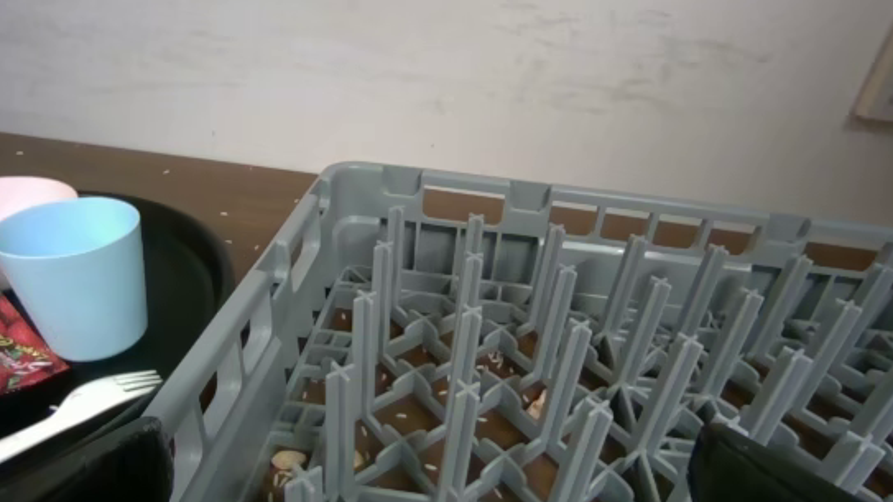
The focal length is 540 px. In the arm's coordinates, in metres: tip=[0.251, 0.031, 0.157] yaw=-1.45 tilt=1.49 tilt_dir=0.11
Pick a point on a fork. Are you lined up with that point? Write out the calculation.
Fork: pixel (107, 392)
Going straight down, the gripper lands: below the image
Offset right in the image ≈ -0.169 m
Offset up in the image ≈ 0.159 m
Image right, in the arm's axes = (cos(yaw), sin(yaw)) = (cos(-1.45), sin(-1.45)) = (0.121, -0.993)
Image up, in the arm's axes = (-sin(yaw), cos(yaw)) = (0.993, 0.121)
Move = offset right * image right + offset up * image up = -0.169 * (0.121, -0.993) + 0.159 * (0.993, 0.121) = (0.137, 0.187) m
Target = tip + move = (0.251, 0.031) + (0.137, 0.187) = (0.388, 0.218) m
Distance to move = sqrt(0.137^2 + 0.187^2) = 0.232 m
Lined up (within 0.02 m)? 0.232 >= 0.02, so no
